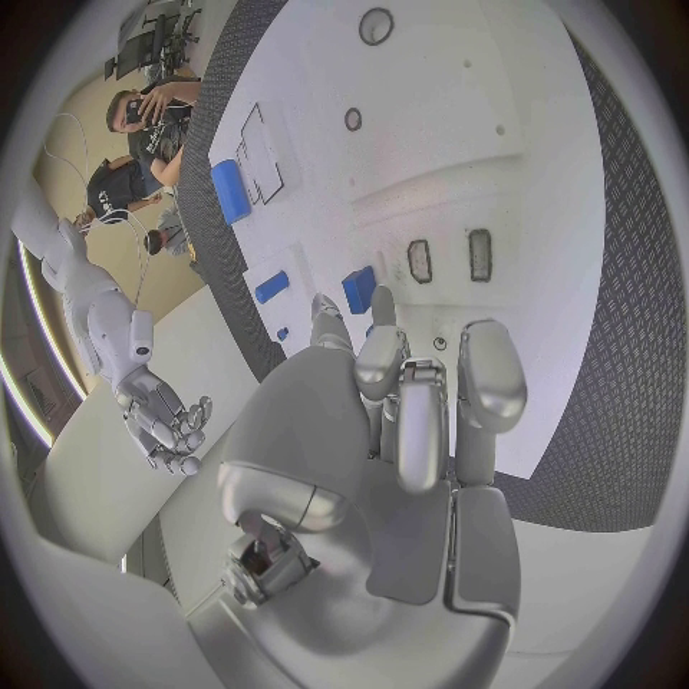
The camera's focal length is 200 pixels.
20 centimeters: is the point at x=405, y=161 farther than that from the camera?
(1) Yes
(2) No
(2)

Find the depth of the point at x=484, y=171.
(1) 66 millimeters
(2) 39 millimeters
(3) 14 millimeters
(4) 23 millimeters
(1)

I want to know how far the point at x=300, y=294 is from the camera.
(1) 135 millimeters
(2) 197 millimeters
(2)

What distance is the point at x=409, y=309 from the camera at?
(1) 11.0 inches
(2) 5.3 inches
(2)

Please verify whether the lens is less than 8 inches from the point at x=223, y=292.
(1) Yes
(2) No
(2)

